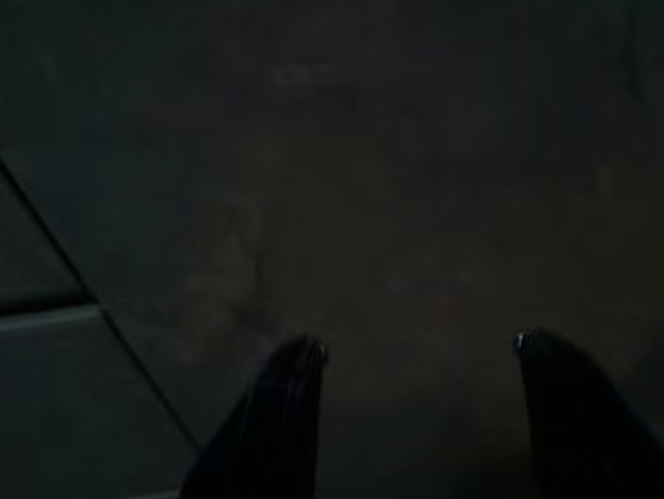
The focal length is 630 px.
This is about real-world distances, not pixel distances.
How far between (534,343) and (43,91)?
166 mm

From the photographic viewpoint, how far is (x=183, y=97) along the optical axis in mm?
199

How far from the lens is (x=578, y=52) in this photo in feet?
0.654

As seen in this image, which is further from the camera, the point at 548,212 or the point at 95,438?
the point at 95,438

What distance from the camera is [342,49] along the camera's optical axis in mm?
190

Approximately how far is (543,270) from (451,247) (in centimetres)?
5.6

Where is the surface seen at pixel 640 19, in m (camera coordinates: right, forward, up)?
(0.098, 0.192, 0.073)

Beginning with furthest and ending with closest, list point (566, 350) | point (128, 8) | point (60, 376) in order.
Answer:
point (60, 376), point (128, 8), point (566, 350)

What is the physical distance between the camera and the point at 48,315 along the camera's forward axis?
0.912ft

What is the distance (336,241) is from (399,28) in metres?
0.098

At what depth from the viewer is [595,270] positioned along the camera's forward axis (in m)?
0.299

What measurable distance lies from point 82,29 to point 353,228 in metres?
0.119

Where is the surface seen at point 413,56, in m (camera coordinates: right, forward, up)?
(0.026, 0.194, 0.060)

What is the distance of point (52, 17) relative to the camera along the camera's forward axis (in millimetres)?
177

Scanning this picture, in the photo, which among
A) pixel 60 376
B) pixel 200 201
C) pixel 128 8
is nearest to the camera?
pixel 128 8

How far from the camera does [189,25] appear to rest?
18.1cm

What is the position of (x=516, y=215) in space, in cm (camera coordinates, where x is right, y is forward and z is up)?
(7.8, 25.9, 1.4)

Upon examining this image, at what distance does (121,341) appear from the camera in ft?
0.980

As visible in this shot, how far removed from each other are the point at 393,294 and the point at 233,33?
15.0 centimetres

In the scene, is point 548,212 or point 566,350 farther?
point 548,212

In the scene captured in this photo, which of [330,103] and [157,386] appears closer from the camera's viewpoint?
[330,103]

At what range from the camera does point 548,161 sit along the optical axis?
0.236 meters

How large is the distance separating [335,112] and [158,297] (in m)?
0.121
